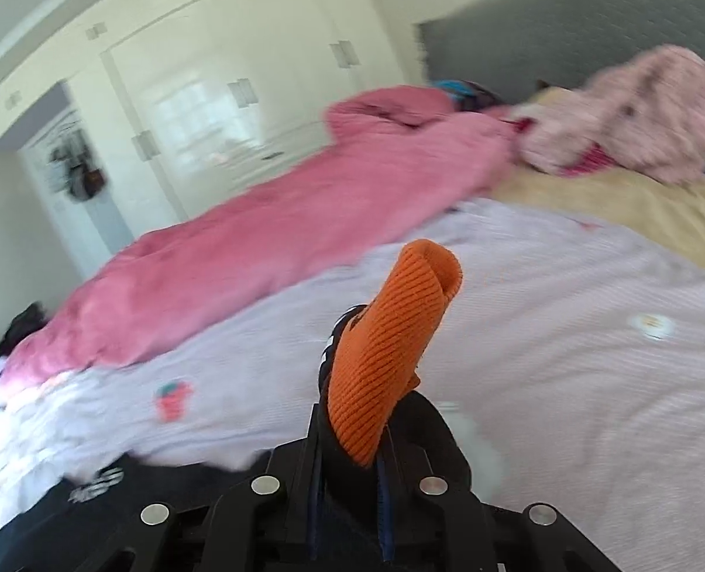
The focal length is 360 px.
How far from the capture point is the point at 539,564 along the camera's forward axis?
0.144 ft

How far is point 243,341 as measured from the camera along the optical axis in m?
0.428

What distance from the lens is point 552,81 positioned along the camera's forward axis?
96.3 cm

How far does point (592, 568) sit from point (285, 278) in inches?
18.80

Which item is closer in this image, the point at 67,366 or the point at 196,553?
the point at 196,553

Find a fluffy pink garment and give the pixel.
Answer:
[638, 114]

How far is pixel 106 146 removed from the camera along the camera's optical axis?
2080mm

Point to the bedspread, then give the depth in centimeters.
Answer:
[614,411], 18.2 centimeters

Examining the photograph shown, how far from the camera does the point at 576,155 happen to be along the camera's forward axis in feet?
1.893

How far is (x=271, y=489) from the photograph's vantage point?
0.068m

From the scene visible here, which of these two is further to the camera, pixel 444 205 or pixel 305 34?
pixel 305 34

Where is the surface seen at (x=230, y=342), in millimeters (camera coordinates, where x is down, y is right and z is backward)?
(70, -157, -437)

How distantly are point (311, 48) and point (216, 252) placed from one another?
2.437m

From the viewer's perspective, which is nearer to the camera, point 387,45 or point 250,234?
point 250,234

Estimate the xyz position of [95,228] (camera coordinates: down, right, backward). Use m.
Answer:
(-0.636, -2.460, -2.787)

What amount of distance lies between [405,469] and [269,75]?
2752 millimetres

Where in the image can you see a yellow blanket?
(673, 218)

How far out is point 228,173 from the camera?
2.464m

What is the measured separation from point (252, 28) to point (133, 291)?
8.047 ft

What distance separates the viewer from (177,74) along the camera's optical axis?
2.048 meters
